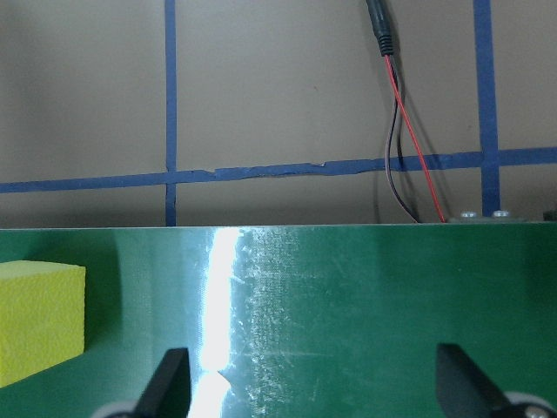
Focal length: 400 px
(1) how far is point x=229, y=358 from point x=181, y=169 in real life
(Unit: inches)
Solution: 6.3 inches
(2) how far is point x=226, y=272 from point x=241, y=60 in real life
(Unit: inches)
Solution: 6.7 inches
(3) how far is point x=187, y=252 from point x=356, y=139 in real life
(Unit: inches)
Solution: 5.4 inches
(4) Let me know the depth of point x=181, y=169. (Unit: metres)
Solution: 0.329 metres
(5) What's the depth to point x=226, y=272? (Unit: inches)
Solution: 9.4 inches
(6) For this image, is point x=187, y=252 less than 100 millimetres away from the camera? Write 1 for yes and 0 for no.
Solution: 0
